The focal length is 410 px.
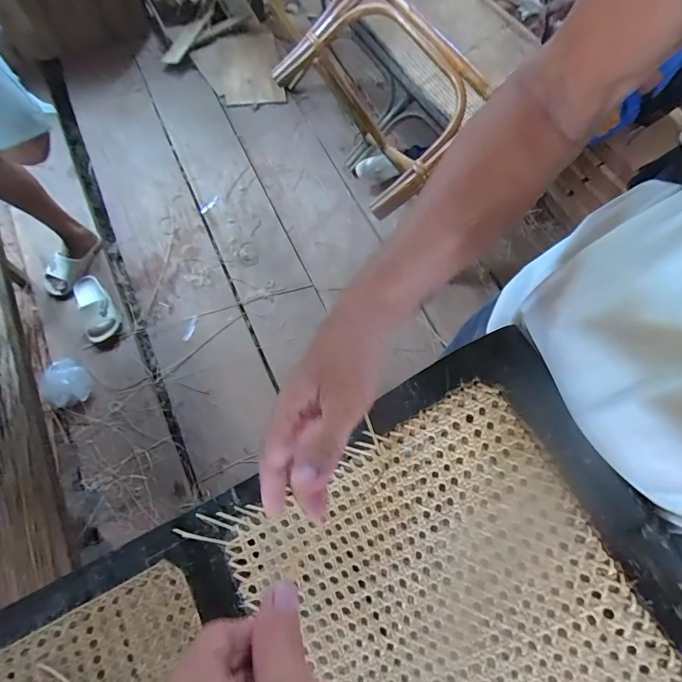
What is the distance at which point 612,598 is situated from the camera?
295 mm

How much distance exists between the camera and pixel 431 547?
346 millimetres

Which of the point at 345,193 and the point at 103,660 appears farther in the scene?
the point at 345,193

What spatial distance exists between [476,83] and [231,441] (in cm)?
109.3

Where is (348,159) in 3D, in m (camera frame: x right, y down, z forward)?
(0.027, -0.689, 1.546)

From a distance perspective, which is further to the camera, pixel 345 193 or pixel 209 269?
pixel 345 193

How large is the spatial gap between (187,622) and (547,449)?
14.03 inches

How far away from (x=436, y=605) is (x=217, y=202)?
1434mm

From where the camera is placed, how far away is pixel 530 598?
315mm

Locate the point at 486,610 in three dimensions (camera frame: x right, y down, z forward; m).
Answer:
(0.116, 0.215, 0.324)

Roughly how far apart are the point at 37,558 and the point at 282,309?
888 mm

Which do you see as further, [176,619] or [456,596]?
[176,619]

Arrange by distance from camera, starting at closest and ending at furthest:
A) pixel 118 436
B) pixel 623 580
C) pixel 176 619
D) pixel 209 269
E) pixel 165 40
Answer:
pixel 623 580 < pixel 176 619 < pixel 118 436 < pixel 209 269 < pixel 165 40

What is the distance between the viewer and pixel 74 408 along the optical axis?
3.807 feet

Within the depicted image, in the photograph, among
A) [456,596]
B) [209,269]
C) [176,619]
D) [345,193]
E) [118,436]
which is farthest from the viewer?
[345,193]

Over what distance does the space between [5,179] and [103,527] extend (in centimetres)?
94.0

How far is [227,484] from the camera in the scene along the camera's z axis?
1118 mm

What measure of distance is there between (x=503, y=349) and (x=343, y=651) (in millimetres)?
300

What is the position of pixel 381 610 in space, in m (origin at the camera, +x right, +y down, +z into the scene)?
(0.035, 0.233, 0.353)

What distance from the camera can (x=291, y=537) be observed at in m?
0.398

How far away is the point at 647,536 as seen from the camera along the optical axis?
313 mm

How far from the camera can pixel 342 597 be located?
0.367m

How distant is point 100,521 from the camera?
1.052 meters
